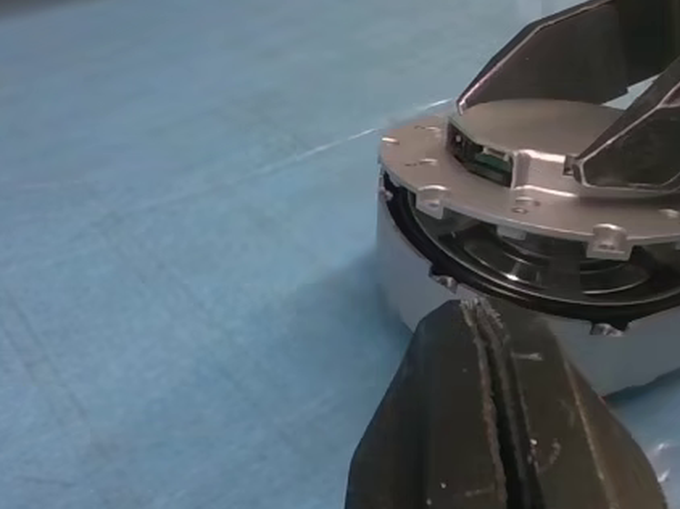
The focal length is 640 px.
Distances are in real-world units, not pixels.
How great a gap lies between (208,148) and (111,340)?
0.11 meters

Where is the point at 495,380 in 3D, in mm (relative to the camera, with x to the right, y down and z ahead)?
(18, 15, 73)

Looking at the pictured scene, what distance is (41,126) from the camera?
0.29 meters

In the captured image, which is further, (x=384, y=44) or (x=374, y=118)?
(x=384, y=44)

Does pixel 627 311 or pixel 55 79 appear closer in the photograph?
pixel 627 311

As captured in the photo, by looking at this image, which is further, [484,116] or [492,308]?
[484,116]

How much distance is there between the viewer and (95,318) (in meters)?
0.19

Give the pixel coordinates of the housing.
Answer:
(529,298)

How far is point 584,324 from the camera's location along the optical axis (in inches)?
5.00

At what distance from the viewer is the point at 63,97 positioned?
31.6cm

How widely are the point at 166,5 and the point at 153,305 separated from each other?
0.28m

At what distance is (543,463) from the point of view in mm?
61

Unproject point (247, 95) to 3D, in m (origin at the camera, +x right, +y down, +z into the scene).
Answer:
(-0.043, -0.074, 0.303)

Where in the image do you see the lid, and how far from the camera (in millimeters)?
[576, 168], 121 millimeters

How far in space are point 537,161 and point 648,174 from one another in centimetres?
2.2

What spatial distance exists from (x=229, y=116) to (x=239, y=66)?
0.06 metres

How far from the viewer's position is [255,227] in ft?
0.72

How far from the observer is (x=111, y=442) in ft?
0.51

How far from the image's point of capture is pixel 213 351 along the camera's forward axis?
17.6 cm
